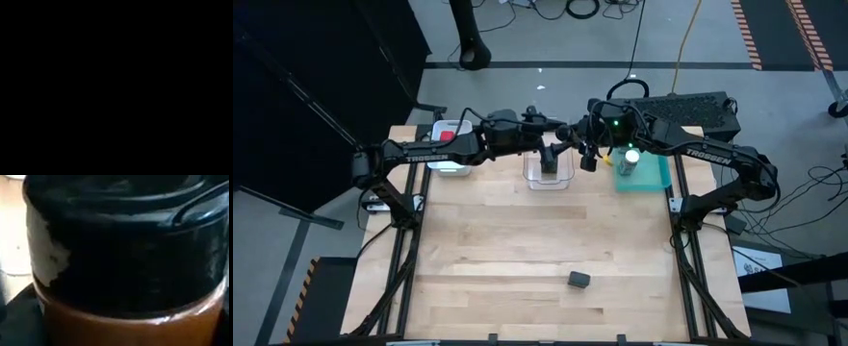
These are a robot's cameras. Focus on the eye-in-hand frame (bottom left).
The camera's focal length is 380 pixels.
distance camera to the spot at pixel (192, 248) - 68 millimeters
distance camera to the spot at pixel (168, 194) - 69 millimeters
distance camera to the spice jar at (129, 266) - 67 millimeters
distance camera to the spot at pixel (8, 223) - 469 millimeters
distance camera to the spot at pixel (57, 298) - 76 millimeters
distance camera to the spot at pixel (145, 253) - 66 millimeters
